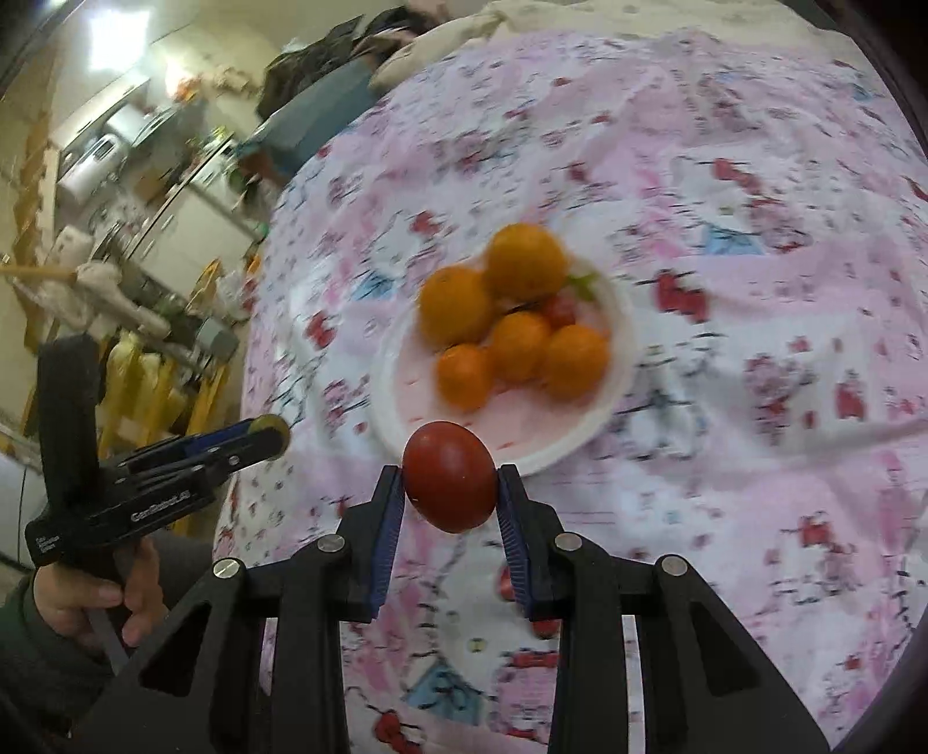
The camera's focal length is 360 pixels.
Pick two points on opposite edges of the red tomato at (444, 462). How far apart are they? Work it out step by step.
Actual size ≈ 4.0 cm
Endpoints: (431, 422), (467, 530)
Apparent size = √((467 − 431)² + (530 − 422)²) = 114 px
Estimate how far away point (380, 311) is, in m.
0.331
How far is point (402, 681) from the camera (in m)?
0.175
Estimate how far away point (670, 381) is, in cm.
18.3
